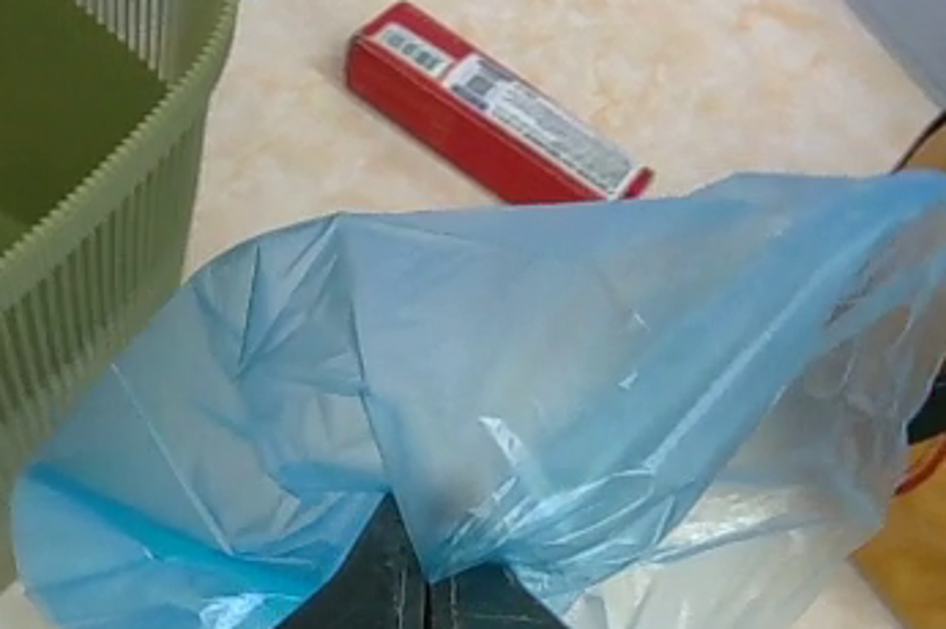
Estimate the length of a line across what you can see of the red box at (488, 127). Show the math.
Real size ≈ 6.1 cm
Endpoints: (461, 167), (522, 80)
Size in pixels = √((522 - 461)² + (167 - 80)²) = 106 px
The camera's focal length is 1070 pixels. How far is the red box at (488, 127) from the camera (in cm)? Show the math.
Distance from the camera = focal length · real size / size in pixels = 1070 · 6.1 / 106 = 61.6 cm
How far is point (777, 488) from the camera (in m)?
0.158
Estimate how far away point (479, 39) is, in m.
0.687
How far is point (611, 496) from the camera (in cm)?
12.2
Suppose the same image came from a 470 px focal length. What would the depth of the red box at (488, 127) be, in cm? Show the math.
Distance from the camera = focal length · real size / size in pixels = 470 · 6.1 / 106 = 27.0 cm
